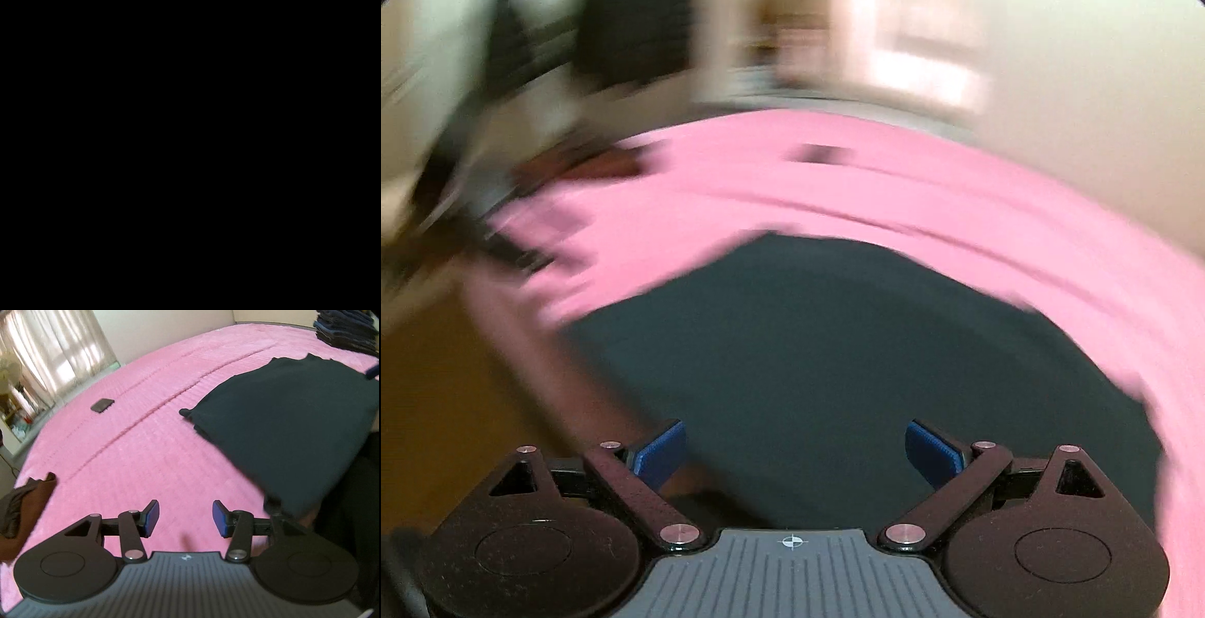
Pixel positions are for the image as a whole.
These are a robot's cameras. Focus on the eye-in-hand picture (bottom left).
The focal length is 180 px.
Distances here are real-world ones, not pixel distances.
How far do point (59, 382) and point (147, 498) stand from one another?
2043 millimetres

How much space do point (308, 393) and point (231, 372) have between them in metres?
0.259

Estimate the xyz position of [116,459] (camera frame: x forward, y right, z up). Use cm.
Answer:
(35.6, -15.0, 0.7)

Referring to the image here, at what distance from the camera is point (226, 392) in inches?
13.68

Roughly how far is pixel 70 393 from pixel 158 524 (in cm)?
206.7

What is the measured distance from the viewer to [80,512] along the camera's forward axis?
11.46 inches

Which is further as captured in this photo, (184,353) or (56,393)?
(56,393)

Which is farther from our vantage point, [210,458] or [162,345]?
[162,345]

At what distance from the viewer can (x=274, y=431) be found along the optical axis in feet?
0.759

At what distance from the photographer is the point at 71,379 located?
1491 mm

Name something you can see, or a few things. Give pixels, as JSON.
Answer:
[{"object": "crumpled brown cloth", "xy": [25, 509]}]

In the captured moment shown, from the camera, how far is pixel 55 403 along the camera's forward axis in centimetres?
154.3

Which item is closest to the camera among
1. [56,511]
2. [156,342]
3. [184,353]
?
[56,511]

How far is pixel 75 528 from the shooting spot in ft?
0.250

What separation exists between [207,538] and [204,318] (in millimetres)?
1670

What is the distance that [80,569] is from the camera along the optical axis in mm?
46

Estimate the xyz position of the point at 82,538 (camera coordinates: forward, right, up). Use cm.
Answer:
(6.4, -4.7, -3.4)

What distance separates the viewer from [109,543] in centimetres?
22.3
